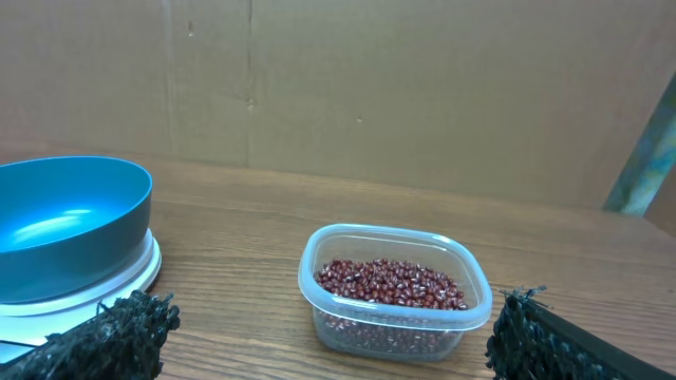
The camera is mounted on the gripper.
1. Is it pixel <313, 158> or pixel <354, 359> that's closer to the camera? Answer in a sentence.
Comparing pixel <313, 158> and pixel <354, 359>, the smaller distance from the camera belongs to pixel <354, 359>.
2. Which is further into the scene, pixel <317, 259> or pixel <550, 87>? Answer in a sentence.
Out of pixel <317, 259> and pixel <550, 87>, the one further from the camera is pixel <550, 87>.
3. is pixel <374, 107> closer than 0.2 m to the camera
Yes or no?
No
4. How much distance separates the camera from pixel <575, 182> (m)? Answer in a sentence.
The estimated depth of pixel <575, 182> from the camera is 0.602 m.
5. the depth at pixel <401, 272> (m)? Answer in a sentence.
From the look of it, pixel <401, 272> is 0.323 m from the camera.
6. How far are pixel <575, 182> and pixel <401, 272> from each other (m)? Tell me briefly.
Straight-line distance, pixel <575, 182> to pixel <401, 272>: 0.466 m.
